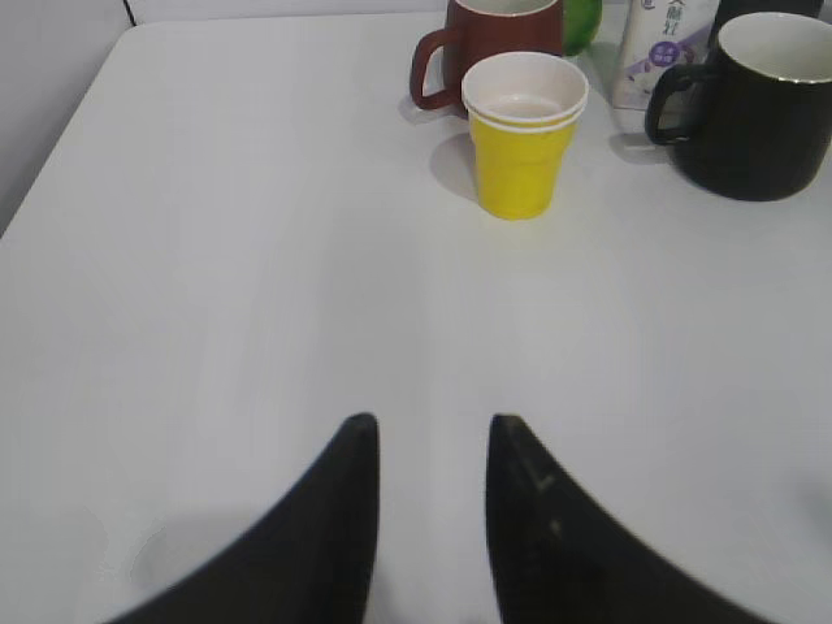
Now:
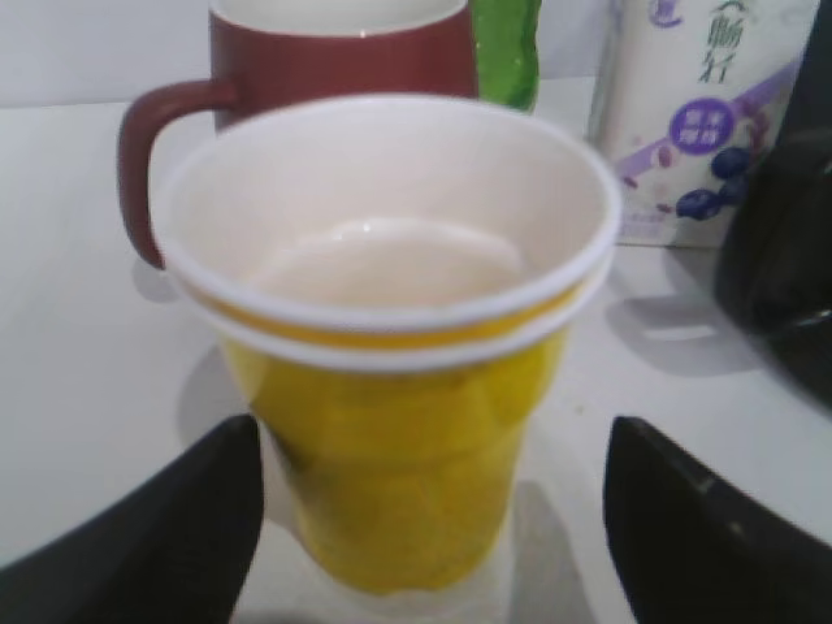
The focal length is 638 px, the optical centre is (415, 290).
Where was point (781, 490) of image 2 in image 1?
[655, 199]
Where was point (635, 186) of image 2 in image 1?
[633, 80]
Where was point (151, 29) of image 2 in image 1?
out of view
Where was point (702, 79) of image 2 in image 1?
[664, 33]
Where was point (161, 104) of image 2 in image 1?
[434, 41]
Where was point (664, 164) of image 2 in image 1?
[647, 70]
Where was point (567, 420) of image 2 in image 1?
[581, 175]
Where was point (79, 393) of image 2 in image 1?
[394, 156]
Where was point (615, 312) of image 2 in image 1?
[614, 138]
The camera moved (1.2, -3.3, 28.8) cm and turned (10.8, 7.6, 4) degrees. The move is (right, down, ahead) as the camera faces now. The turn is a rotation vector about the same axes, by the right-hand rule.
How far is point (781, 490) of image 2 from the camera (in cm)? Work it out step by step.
Same point in image 1: (655, 199)
Lens distortion: small
Without the rotation = (655, 199) rotated by (-10.8, -7.6, -4) degrees = (558, 308)
Parallax in x = 558 - 781 = -223 px
Pixels from centre = 558 - 415 = 143 px
Depth = (focal length · move right - pixels from centre · move ahead) / parallax = (638 · 1.2 - 143 · 28.8) / (-223) = (765.6 - 4118.4) / (-223) = -3352.8 / (-223) = 15.0 cm
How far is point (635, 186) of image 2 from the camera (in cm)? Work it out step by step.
Same point in image 1: (633, 80)
Lens distortion: small
Without the rotation = (633, 80) rotated by (-10.8, -7.6, -4) degrees = (525, 201)
Parallax in x = 525 - 635 = -110 px
Pixels from centre = 525 - 415 = 110 px
Depth = (focal length · move right - pixels from centre · move ahead) / parallax = (638 · 1.2 - 110 · 28.8) / (-110) = (765.6 - 3168) / (-110) = -2402.4 / (-110) = 21.8 cm
